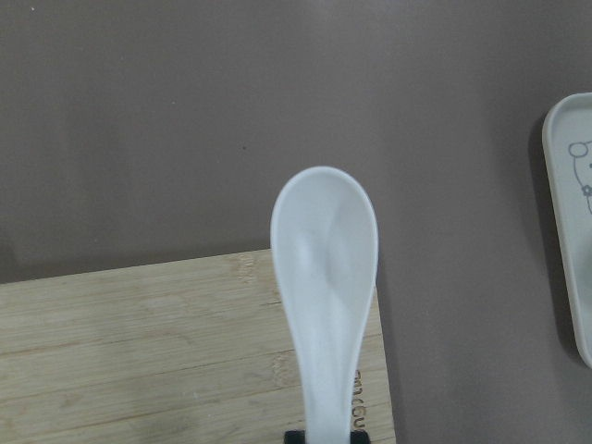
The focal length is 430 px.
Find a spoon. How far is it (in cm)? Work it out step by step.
Position in the image: (324, 221)
Opposite edges: (283, 305), (369, 305)
Size in the image = 369 − 283 = 86 px
True size ≈ 3.3 cm
Distance from the camera = focal length × true size / size in the image = 430 × 3.3 / 86 = 16.5 cm
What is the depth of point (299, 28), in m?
0.30
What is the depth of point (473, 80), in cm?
32.8
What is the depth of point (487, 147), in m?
0.33
